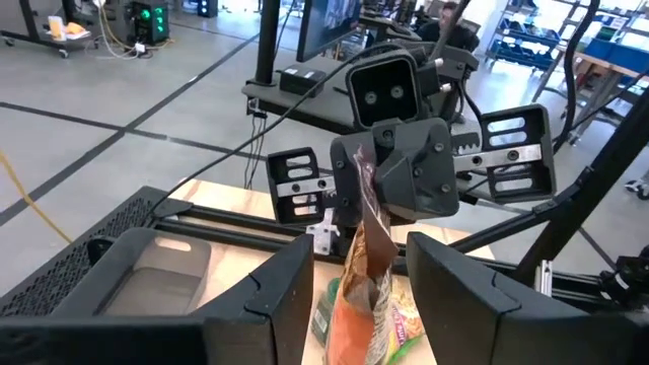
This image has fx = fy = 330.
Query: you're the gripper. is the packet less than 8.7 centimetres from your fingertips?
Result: Yes
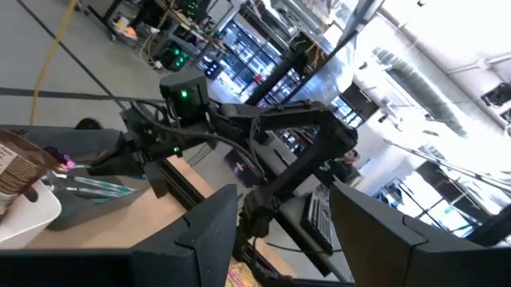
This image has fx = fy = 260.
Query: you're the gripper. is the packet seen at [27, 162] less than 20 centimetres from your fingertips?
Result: No
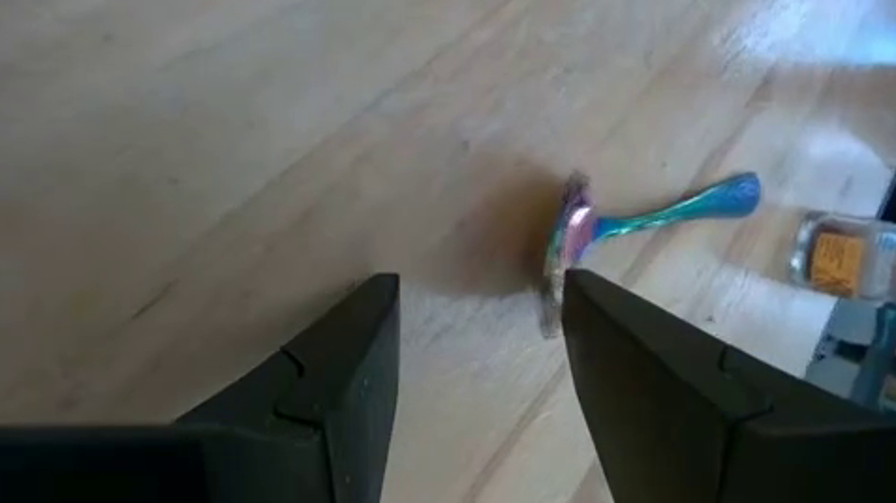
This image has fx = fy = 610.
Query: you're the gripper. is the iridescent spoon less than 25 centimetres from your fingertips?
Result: Yes
